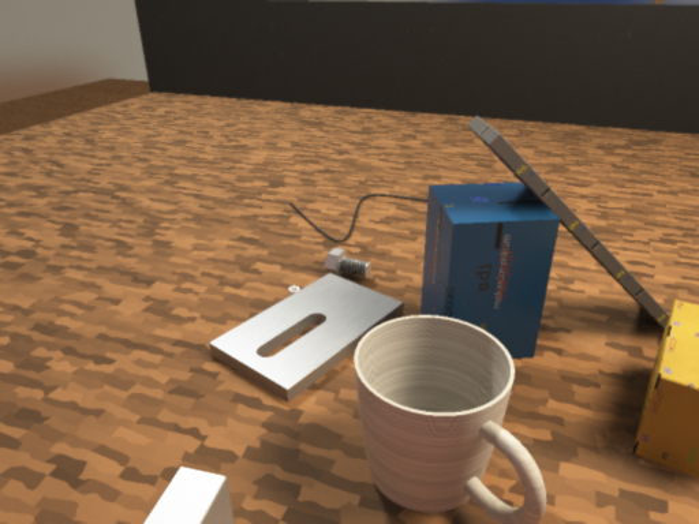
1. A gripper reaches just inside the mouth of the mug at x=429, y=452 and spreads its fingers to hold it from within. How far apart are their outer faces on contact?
84 mm
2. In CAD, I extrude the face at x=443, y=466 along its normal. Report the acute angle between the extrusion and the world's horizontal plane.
6 degrees
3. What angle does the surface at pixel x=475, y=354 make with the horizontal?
86 degrees
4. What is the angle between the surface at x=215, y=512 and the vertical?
1 degree
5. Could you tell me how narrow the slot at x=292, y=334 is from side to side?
17 mm
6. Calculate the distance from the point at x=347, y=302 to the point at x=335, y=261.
65 mm
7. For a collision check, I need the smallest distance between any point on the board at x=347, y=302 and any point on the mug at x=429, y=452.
68 mm
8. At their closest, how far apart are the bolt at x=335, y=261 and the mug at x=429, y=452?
185 mm
